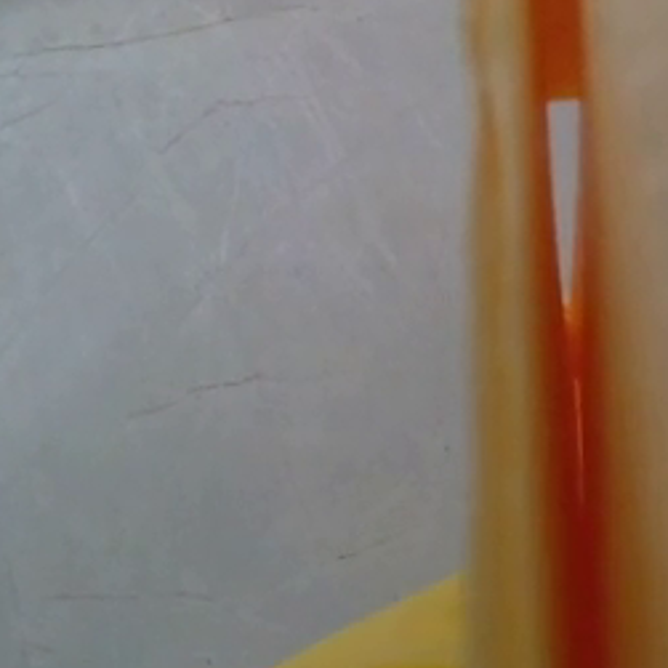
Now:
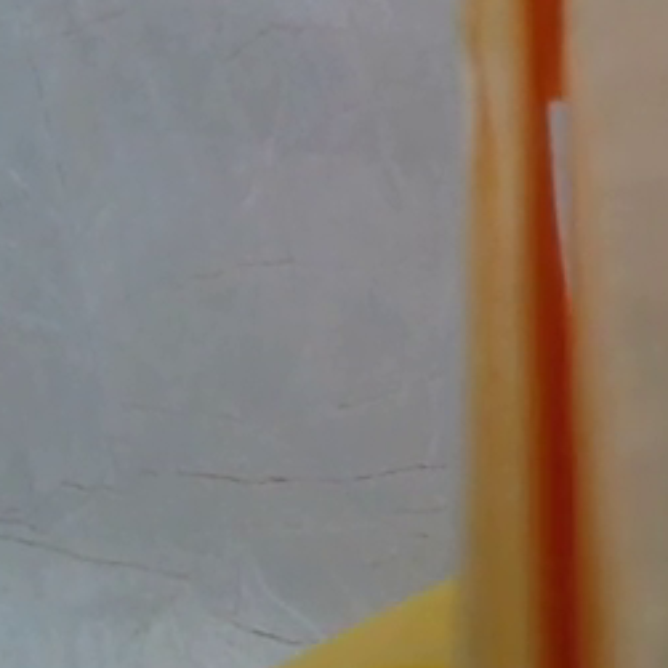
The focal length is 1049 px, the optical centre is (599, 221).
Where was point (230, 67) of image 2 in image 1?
[169, 157]
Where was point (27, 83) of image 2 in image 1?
out of view
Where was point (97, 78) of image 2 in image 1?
[4, 190]
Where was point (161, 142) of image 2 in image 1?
[85, 254]
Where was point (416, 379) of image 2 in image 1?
[438, 507]
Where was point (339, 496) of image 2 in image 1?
out of view
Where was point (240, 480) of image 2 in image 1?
out of view
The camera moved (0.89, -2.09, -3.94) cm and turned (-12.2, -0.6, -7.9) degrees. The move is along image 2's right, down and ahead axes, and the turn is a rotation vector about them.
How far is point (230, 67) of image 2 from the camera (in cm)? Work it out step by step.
Same point in image 1: (169, 157)
Lens distortion: small
With the camera's turn undone = (169, 157) rotated by (12.2, 0.6, 7.9) degrees = (193, -134)
Parallax in y = -134 - 67 = -201 px
Pixels from centre = -134 - 221 = -355 px
Depth = (focal length · move down - pixels from centre · move ahead) / parallax = (1049 · (-2.09) - (-355) · (-3.94)) / (-201) = (-2192.41 - 1398.7) / (-201) = -3591.11 / (-201) = 17.9 cm
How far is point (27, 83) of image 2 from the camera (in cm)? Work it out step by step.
Same point in image 1: out of view, so can't triangulate
Depth by eye ≈ 17.7 cm
